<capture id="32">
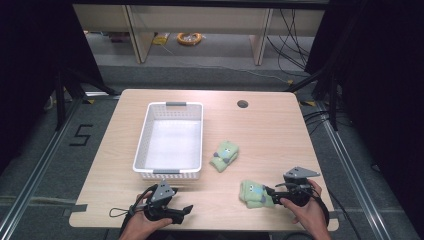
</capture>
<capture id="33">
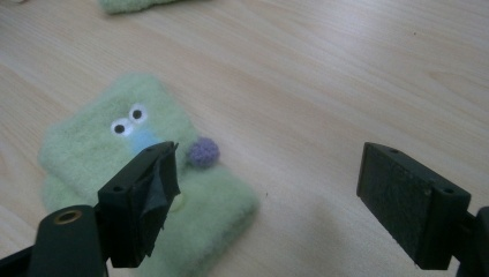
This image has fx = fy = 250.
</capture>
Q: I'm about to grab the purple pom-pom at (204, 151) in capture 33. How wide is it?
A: around 0.6 in
